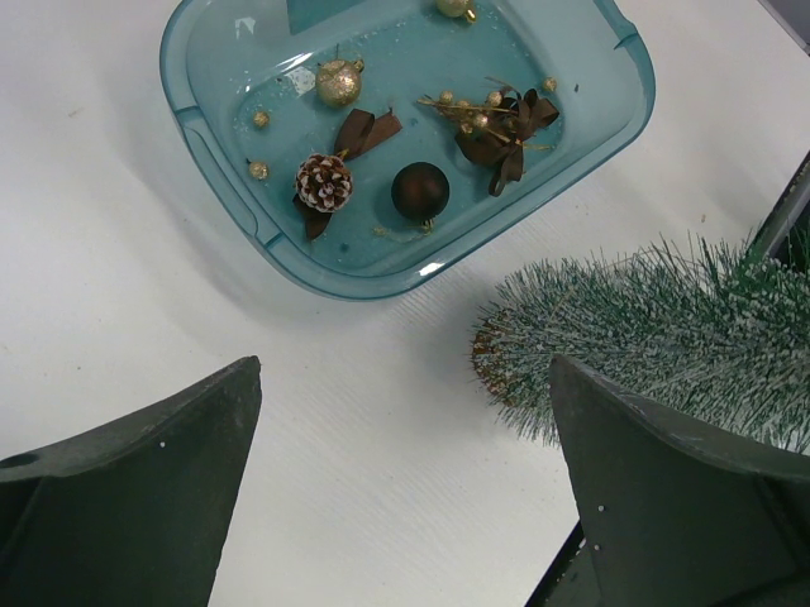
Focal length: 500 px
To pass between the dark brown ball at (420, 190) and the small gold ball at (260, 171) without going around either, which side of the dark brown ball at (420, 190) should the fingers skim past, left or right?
left
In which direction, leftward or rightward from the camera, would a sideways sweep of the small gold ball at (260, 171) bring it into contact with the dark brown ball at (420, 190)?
rightward
